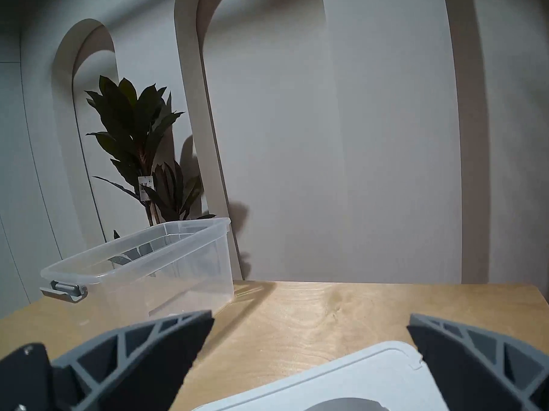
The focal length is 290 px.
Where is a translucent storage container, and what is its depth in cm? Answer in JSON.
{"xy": [169, 268], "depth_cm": 42.4}
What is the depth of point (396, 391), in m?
0.292
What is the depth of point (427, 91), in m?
1.142
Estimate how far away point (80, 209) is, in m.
2.120
